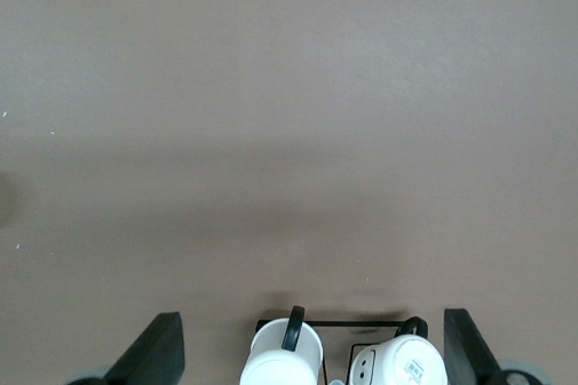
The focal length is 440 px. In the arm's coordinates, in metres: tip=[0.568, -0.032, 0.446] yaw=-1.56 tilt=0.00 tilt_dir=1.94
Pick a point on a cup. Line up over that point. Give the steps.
Cup: at (278, 383)
Spot straight below the gripper: (333, 162)
Gap right in the image ≈ -0.061 m
Gap up in the image ≈ -0.224 m
Image right, in the arm's axes = (cos(yaw), sin(yaw)) = (cos(-1.56), sin(-1.56)) = (0.011, -1.000)
Image up, in the arm's axes = (-sin(yaw), cos(yaw)) = (1.000, 0.011)
Move = gap right * image right + gap up * image up = -0.061 * (0.011, -1.000) + (-0.224) * (1.000, 0.011) = (-0.225, 0.059) m
Target = tip + move = (0.568, -0.032) + (-0.225, 0.059) = (0.343, 0.027) m
Length of the move = sqrt((-0.225)^2 + 0.059^2) = 0.233 m
Lined up to begin with (within 0.02 m)? 0.233 >= 0.02, so no
